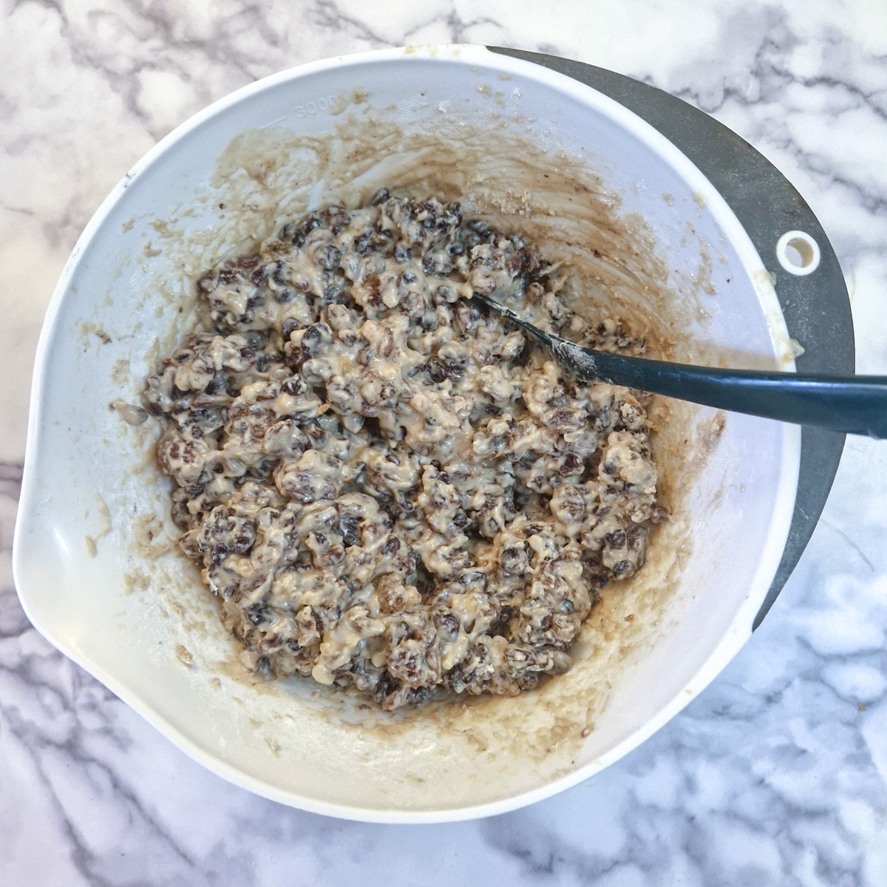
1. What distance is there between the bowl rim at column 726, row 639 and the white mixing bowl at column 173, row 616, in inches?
About 7.3 inches, straight-line.
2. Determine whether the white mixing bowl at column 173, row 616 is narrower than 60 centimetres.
Yes
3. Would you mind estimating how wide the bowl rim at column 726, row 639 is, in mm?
roughly 244 millimetres
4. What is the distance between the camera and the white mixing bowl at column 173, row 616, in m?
Estimated at 0.397 metres.
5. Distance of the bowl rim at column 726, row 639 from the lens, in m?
About 0.356 metres.
